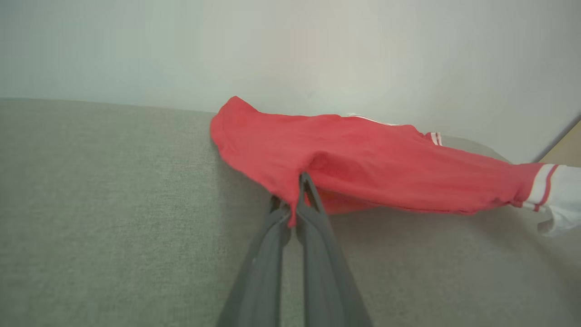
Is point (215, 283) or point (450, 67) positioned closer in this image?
point (215, 283)

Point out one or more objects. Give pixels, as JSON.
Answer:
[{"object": "red garment", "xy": [363, 154]}]

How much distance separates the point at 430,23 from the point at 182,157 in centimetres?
58.8

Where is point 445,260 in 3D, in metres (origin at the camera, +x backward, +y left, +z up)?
(-0.211, -0.152, -0.086)

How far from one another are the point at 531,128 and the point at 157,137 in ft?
3.983

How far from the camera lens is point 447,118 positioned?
66.7cm

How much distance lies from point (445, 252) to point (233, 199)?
216 mm

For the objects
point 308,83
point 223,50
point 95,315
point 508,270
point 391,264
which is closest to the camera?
point 95,315

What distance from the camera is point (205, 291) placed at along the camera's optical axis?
139 millimetres

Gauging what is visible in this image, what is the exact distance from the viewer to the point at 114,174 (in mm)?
188

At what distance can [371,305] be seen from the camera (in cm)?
15.9

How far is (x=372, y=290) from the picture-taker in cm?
16.9

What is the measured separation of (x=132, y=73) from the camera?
394 millimetres

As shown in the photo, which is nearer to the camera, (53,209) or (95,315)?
(95,315)

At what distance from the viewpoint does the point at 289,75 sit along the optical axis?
47.4cm

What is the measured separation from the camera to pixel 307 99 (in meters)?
0.519

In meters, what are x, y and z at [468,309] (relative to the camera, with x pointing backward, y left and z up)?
(-0.179, -0.151, -0.117)

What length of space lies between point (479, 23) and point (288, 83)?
0.490 m
